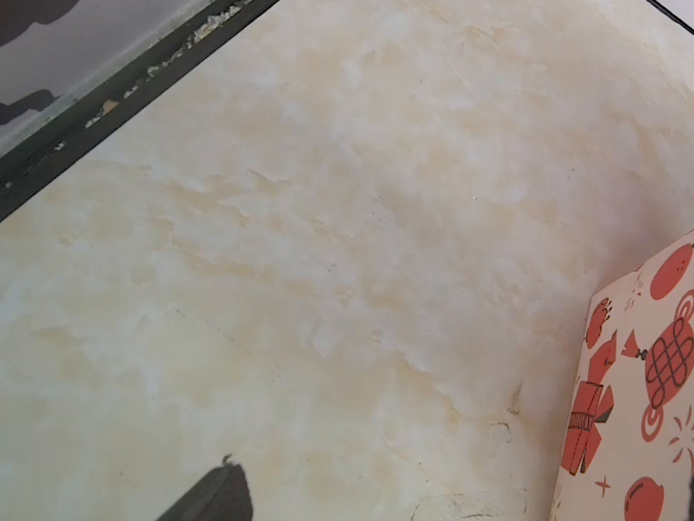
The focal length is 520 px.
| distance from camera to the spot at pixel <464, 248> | 35.2 cm |
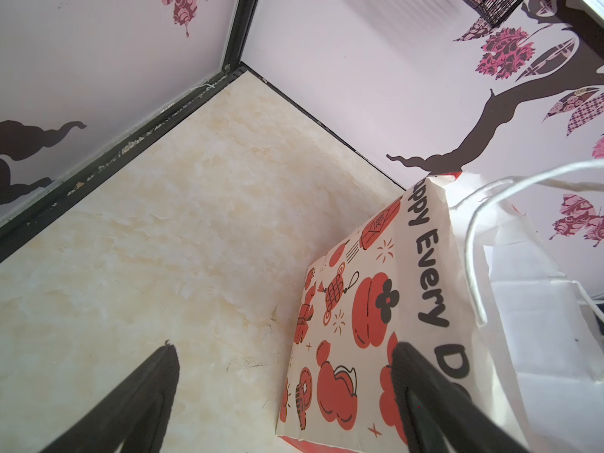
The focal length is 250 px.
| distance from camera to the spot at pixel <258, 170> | 46.7 cm |
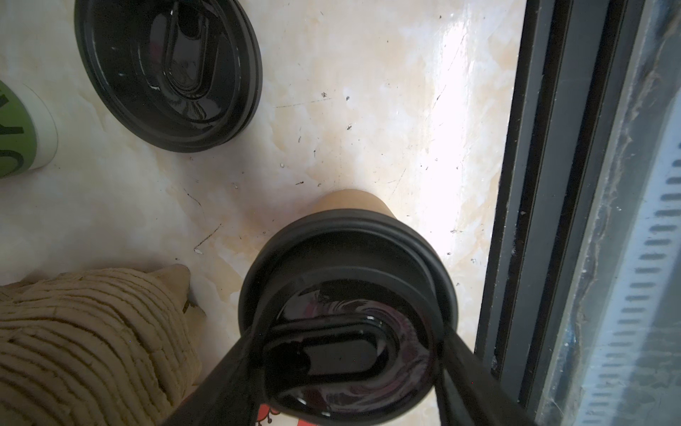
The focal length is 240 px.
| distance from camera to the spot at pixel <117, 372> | 12.1 cm |
